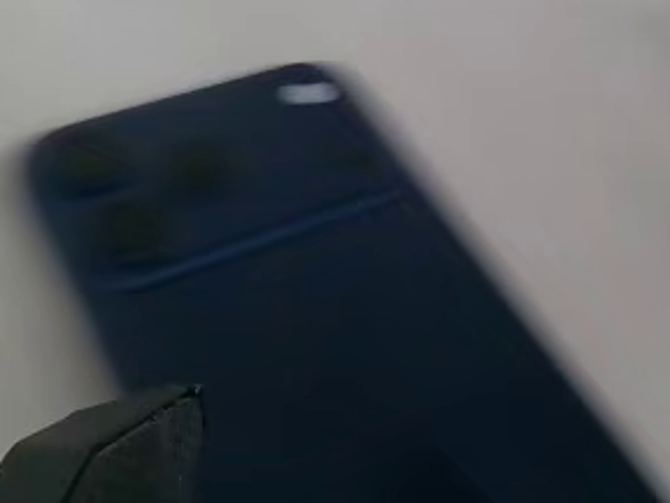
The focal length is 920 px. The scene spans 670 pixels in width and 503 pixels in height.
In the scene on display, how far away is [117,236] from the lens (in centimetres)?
17.3

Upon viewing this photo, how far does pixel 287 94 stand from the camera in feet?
0.659

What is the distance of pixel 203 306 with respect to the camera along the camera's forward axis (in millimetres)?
165

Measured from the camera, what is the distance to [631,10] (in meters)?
0.245

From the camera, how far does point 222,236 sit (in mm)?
175

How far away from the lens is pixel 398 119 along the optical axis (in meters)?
0.203

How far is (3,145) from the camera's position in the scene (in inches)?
7.29

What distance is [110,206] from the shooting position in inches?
6.95
